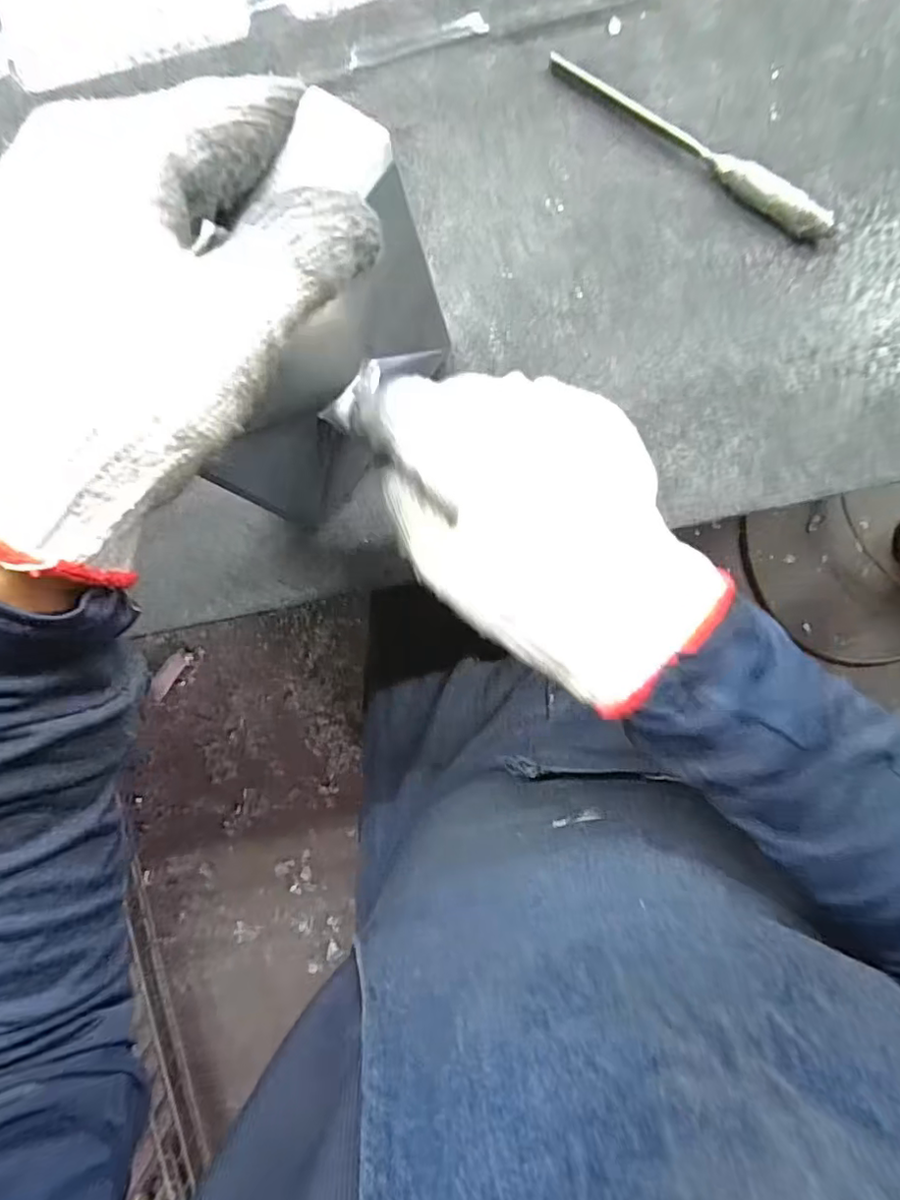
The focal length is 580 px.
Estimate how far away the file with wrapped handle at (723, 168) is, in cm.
31.3
